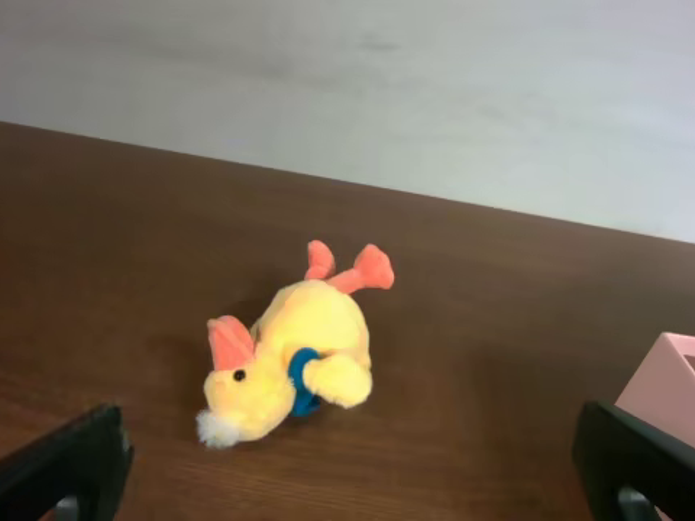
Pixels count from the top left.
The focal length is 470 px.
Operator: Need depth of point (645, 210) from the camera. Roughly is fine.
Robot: 60 cm
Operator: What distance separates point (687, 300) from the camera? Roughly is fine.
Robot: 48 cm
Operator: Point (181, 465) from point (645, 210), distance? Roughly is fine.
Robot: 61 cm
